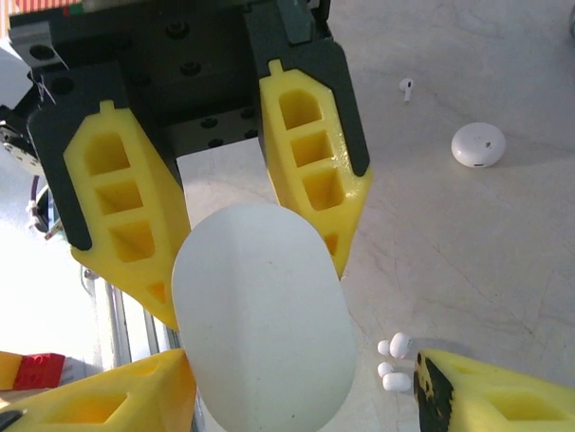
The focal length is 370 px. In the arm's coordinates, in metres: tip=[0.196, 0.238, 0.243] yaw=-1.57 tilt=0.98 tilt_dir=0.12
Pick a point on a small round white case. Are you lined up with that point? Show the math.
Small round white case: pixel (476, 144)
Where the gripper would land, going straight down: (305, 369)
Offset right in the picture ≈ 0.136 m
Offset up in the picture ≈ 0.232 m
Picture right, in the arm's axes = (cos(yaw), sin(yaw)) = (cos(-1.57), sin(-1.57)) = (0.001, -1.000)
Picture up, in the arm's axes = (-sin(yaw), cos(yaw)) = (1.000, 0.001)
Move = offset right * picture right + offset up * picture up = 0.136 * (0.001, -1.000) + 0.232 * (1.000, 0.001) = (0.232, -0.136) m
Goal = tip + move = (0.196, 0.238) + (0.232, -0.136) = (0.428, 0.102) m
Length of the move = sqrt(0.232^2 + (-0.136)^2) = 0.269 m
Lined up (within 0.02 m)? 0.269 >= 0.02, so no
